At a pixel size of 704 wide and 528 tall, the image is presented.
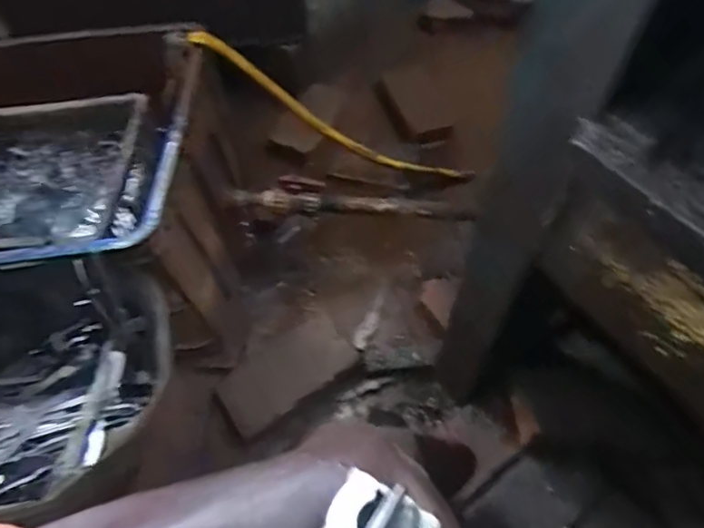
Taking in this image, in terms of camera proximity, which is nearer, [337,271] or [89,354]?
[89,354]

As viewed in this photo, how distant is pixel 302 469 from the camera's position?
16.69 inches

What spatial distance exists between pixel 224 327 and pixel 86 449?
441 millimetres

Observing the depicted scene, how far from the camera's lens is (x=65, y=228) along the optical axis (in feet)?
2.893

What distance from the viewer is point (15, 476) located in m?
0.637

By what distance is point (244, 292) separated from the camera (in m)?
1.111

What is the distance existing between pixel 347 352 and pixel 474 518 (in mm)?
338

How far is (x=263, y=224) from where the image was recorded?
45.66 inches

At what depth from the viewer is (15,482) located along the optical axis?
2.026 ft

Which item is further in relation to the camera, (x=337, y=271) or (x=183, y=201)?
(x=337, y=271)

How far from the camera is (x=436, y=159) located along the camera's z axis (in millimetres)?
1379

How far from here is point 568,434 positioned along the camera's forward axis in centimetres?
82.9

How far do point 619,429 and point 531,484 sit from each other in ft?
0.534

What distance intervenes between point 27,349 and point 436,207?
71.2 centimetres

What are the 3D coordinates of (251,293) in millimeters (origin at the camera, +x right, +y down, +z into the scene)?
(-210, 62, 1109)

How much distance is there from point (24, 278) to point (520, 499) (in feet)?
2.549

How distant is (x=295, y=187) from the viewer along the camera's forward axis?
100.7 centimetres

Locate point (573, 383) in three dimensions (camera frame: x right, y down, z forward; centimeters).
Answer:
(36.1, 19.4, 83.9)

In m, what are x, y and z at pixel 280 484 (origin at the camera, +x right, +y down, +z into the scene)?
(-0.056, 0.175, 0.418)

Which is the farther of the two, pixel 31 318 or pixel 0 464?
pixel 31 318

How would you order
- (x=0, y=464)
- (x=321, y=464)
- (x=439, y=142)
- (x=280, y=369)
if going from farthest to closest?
(x=439, y=142) > (x=280, y=369) > (x=0, y=464) > (x=321, y=464)

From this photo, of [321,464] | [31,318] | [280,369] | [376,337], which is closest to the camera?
[321,464]

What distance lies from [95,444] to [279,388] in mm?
329
